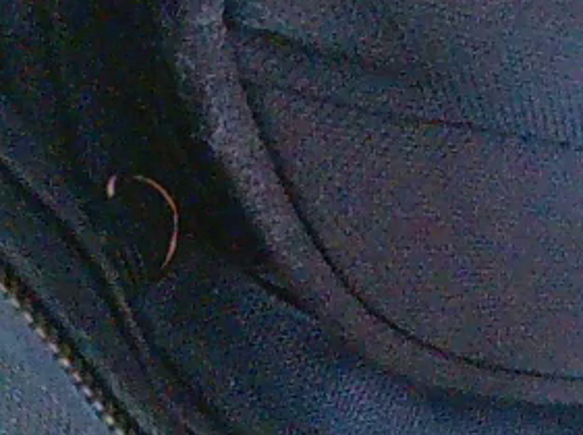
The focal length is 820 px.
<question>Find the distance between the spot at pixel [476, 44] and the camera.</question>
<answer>11.3 centimetres</answer>
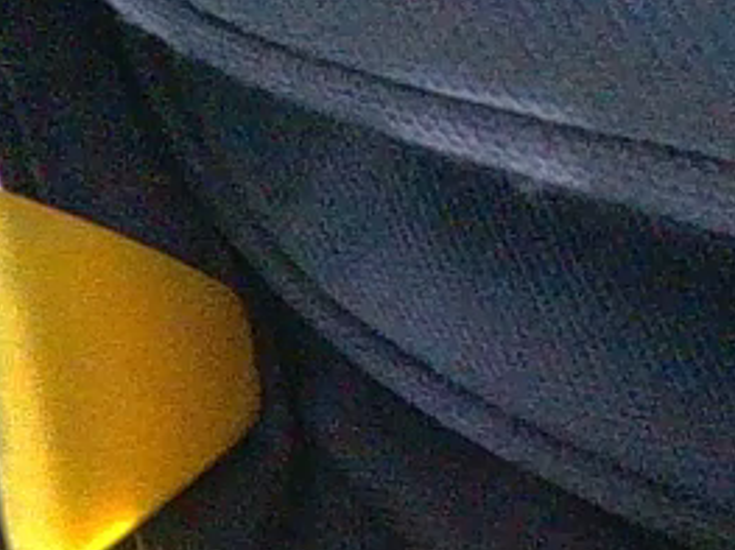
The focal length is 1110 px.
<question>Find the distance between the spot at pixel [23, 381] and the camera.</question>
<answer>9.4 centimetres</answer>
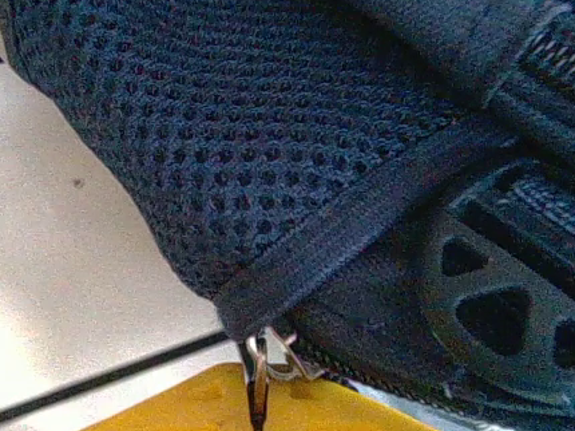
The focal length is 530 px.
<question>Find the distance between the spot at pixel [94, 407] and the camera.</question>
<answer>13.9 centimetres</answer>
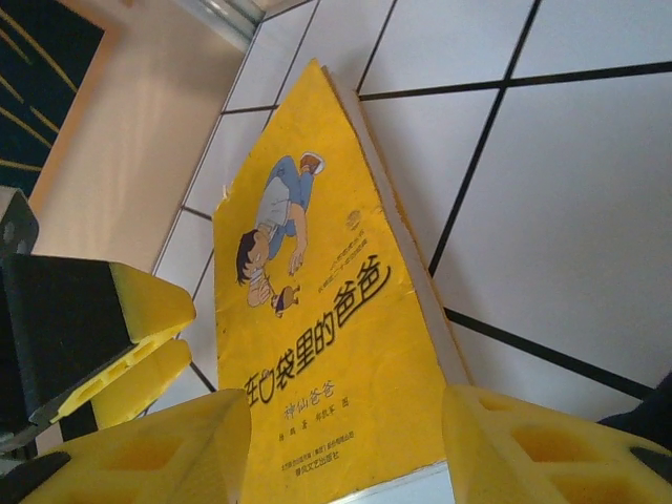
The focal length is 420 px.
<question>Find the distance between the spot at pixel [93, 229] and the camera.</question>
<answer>44.1 centimetres</answer>
